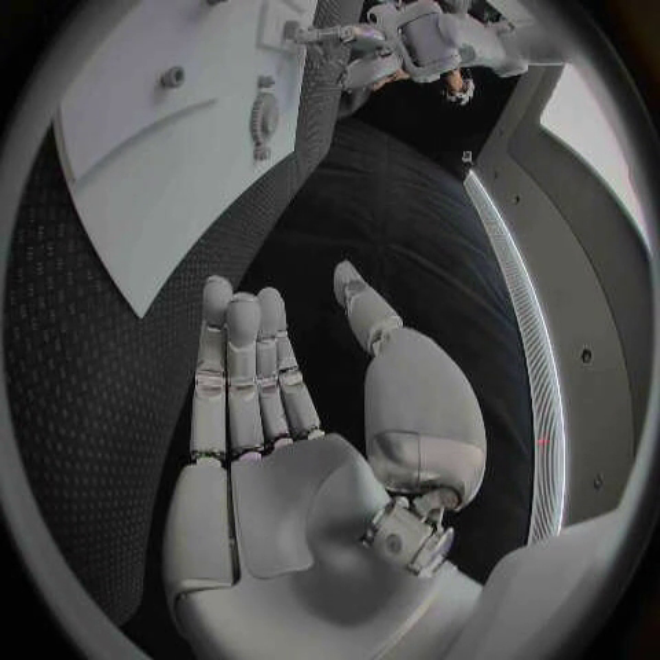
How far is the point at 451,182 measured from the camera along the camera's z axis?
2.091 metres

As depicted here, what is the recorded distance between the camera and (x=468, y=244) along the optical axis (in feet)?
4.598

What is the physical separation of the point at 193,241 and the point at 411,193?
76.15 inches

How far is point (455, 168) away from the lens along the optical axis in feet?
7.629

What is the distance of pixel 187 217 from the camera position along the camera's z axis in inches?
5.67

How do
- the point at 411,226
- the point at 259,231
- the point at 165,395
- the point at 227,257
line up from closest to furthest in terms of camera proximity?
the point at 165,395 → the point at 227,257 → the point at 259,231 → the point at 411,226

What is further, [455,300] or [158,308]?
[455,300]

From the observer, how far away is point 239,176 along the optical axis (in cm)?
20.2

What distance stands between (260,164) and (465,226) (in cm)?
218.6

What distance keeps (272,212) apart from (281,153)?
0.108 metres

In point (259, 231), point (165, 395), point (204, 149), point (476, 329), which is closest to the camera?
point (204, 149)

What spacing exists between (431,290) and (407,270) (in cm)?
17.5

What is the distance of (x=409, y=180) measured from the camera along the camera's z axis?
5.373 feet

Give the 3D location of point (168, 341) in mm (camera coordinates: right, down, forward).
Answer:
(-180, 12, 167)

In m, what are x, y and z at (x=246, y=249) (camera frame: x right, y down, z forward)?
(-0.143, -0.115, 0.306)

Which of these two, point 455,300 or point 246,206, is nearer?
point 246,206

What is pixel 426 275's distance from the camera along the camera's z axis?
1050 millimetres

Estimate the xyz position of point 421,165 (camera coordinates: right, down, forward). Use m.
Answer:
(1.336, -1.824, 2.004)

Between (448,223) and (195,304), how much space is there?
200.6cm

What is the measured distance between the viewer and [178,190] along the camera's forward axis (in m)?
0.117

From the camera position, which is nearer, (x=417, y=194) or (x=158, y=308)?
(x=158, y=308)

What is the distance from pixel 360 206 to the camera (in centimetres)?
121.3

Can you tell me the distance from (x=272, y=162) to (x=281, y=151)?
0.107 feet
